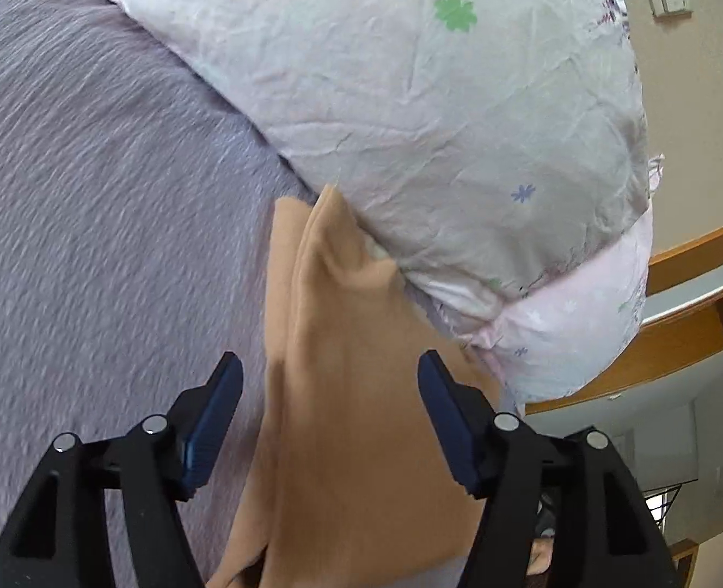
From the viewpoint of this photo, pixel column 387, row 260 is 24 cm away.
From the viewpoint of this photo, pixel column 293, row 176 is 21 cm away.
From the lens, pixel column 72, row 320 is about 8 cm away.
